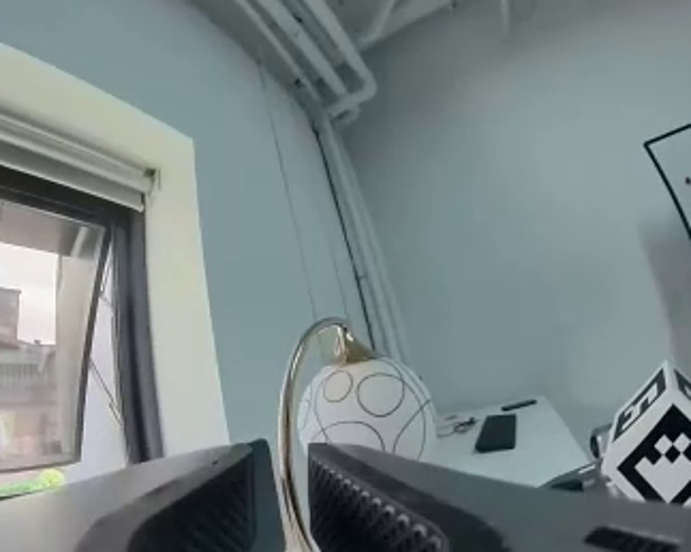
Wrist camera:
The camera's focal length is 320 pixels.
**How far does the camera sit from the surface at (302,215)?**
1.32 m

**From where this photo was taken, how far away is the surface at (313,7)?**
1.36 m

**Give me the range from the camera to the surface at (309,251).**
1.24 m

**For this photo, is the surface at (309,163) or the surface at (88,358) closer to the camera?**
the surface at (88,358)

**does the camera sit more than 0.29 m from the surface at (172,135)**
yes

